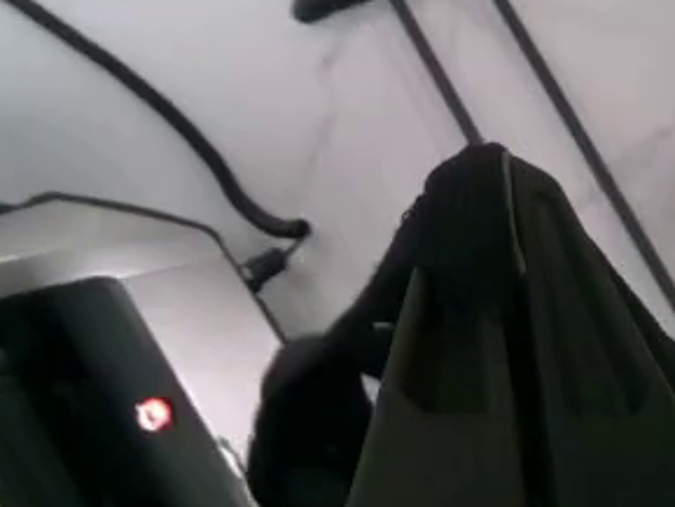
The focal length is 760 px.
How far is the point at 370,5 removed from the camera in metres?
1.02

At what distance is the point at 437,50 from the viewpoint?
101.9 centimetres

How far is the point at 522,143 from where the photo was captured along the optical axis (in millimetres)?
1005

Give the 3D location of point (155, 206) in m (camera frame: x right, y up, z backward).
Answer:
(-0.218, 0.060, -0.949)

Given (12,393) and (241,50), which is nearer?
(12,393)

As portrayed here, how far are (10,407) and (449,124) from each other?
66.3 centimetres

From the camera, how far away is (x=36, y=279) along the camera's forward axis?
69.5 centimetres

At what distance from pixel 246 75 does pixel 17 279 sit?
42.2 centimetres

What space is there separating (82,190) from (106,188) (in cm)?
2.6

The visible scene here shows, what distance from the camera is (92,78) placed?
0.97 meters

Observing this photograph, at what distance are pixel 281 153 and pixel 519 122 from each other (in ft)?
1.06

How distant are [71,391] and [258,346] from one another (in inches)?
6.54

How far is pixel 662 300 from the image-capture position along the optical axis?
3.186 ft

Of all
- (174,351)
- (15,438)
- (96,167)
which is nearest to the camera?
(15,438)

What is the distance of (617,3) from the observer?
105.0 cm

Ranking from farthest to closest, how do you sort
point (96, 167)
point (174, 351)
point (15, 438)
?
point (96, 167) → point (174, 351) → point (15, 438)

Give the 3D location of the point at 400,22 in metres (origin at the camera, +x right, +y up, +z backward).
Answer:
(0.086, 0.319, -1.020)

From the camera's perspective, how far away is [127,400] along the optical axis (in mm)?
682

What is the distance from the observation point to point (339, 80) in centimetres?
99.8

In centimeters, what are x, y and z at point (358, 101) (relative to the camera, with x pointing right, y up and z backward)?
(2.8, 20.2, -99.4)

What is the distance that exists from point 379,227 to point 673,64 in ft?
1.64

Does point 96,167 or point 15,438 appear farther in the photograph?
point 96,167

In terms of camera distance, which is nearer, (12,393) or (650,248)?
(12,393)
